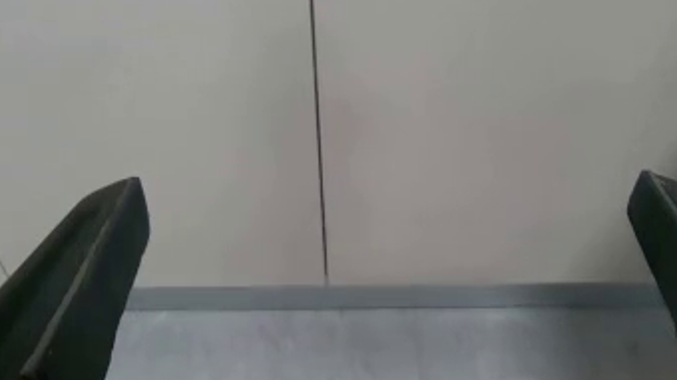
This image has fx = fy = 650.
### How far into the scene is the point near (x=307, y=62), counting from the camera? Answer in a sentence.
It's about 64 cm away.

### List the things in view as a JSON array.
["two dark gripper fingers", "pale panels with a dark vertical seam", "grey horizontal strip", "grey surface"]

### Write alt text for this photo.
Dark gripper fingers in front of pale panels split by a thin vertical seam.

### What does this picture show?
Two dark gripper fingers frame a plain, pale panelled surface with a thin vertical seam, above a grey strip and a grey surface.

